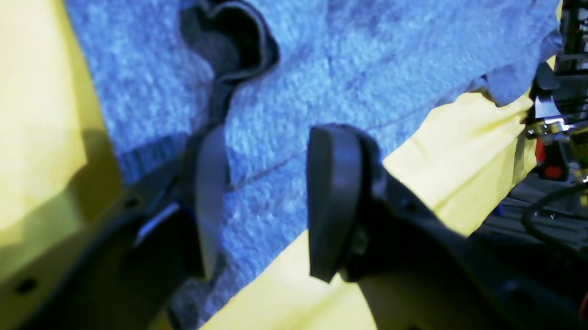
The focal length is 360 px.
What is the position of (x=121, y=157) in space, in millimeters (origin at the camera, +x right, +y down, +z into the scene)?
(-52, -2, 108)

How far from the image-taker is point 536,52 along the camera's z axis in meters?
0.461

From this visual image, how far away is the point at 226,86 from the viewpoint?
0.130 metres

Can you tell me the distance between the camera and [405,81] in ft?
0.747

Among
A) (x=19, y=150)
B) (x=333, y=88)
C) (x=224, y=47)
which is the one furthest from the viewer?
(x=333, y=88)

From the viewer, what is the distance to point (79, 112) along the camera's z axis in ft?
0.325

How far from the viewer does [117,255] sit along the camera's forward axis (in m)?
0.068

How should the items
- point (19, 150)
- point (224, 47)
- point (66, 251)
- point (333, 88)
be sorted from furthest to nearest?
point (333, 88) → point (224, 47) → point (19, 150) → point (66, 251)

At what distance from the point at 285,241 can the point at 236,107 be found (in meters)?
0.069

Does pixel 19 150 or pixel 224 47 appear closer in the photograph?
pixel 19 150

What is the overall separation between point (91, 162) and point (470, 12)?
0.304 metres

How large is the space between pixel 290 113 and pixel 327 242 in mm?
81

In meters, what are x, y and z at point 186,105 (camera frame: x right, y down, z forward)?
(-0.036, -0.020, 0.121)

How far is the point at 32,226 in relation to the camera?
0.094m

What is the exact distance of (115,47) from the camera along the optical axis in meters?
0.103

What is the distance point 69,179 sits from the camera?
100 millimetres

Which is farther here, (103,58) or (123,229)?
(103,58)

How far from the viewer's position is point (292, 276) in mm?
184

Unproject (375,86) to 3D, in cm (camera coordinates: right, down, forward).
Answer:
(4.5, -4.4, 20.5)

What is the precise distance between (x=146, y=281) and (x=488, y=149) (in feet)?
1.360

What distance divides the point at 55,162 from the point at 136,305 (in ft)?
0.159

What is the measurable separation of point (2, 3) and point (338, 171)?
8.9 cm
